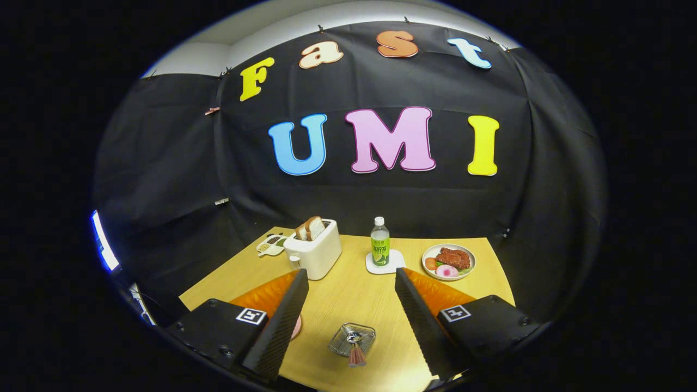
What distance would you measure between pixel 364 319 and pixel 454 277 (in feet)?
0.986

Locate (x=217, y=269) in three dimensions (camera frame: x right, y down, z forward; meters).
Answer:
(-0.615, 0.345, 0.586)

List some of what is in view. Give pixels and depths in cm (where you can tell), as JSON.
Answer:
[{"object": "wire cutlery holder", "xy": [352, 339]}, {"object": "wooden table", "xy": [348, 296], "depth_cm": 46.3}, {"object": "pink plate", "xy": [297, 326]}, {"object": "white toaster", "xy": [315, 250], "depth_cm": 51.5}, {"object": "green-labelled bottle", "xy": [380, 245], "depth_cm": 54.2}, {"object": "small tray", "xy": [269, 245], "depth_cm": 77.3}]

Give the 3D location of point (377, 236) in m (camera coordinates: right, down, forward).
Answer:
(0.077, 0.116, 0.538)

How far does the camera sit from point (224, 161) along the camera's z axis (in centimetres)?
91.5

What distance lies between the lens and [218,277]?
529mm

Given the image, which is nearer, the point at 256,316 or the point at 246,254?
the point at 256,316

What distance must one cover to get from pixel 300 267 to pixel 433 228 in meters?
0.581

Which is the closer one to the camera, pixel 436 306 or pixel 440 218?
pixel 436 306

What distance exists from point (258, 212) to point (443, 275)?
3.425 feet

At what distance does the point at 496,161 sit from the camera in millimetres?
532

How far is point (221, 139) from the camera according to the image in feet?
2.830

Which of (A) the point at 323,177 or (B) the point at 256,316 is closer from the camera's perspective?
(B) the point at 256,316

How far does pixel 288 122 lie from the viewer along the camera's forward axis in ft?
2.326

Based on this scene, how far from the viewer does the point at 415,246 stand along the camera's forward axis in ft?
2.222

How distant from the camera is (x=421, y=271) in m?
0.527

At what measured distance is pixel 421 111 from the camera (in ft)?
1.789

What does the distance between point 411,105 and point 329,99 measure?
1.090 feet
